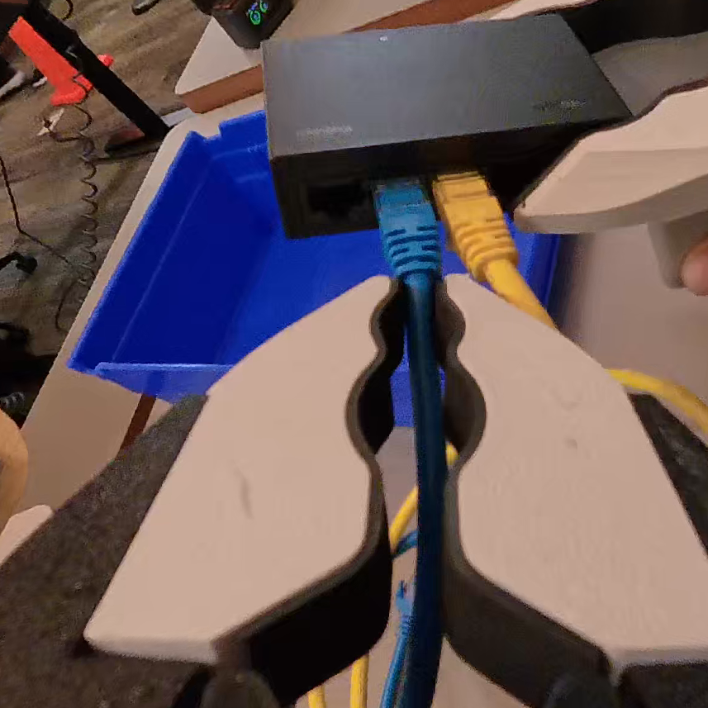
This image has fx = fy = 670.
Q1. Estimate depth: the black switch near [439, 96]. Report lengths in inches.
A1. 6.0 inches.

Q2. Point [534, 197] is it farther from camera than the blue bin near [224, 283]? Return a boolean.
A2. False

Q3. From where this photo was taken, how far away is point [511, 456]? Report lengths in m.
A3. 0.083 metres.

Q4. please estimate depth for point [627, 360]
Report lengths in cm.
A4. 34.4 centimetres.

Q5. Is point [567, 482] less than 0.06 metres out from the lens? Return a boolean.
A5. False

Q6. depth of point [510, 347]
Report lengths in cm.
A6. 10.1 centimetres.

